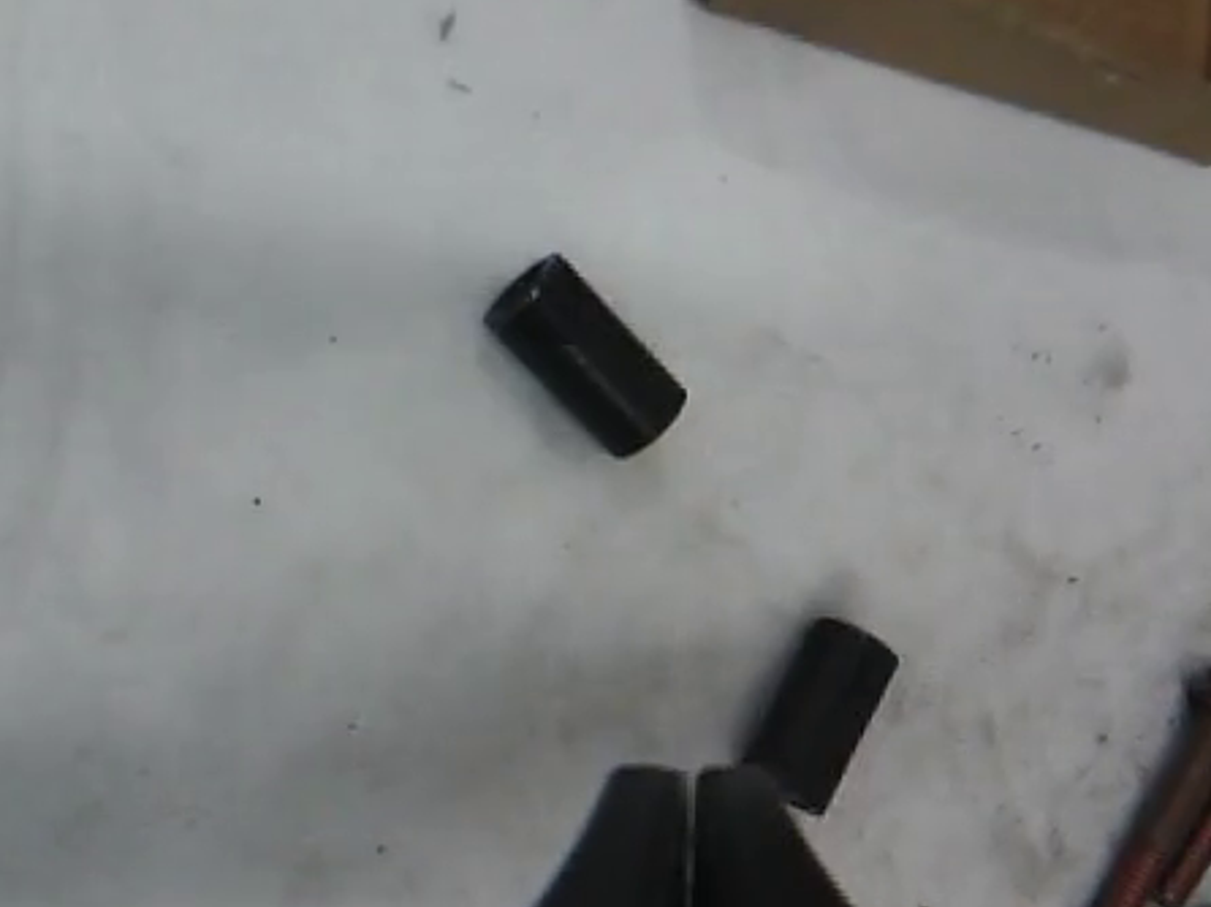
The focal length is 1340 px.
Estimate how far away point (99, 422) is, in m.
0.202
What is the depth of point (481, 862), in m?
0.230
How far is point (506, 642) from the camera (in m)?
0.233
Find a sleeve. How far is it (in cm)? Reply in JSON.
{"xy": [821, 710], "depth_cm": 24.9}
